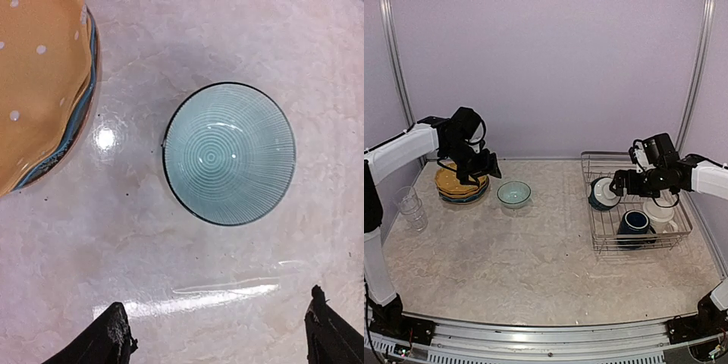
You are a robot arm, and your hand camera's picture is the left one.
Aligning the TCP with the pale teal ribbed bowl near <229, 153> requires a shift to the right.
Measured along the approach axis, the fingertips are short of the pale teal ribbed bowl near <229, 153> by 186 millimetres.
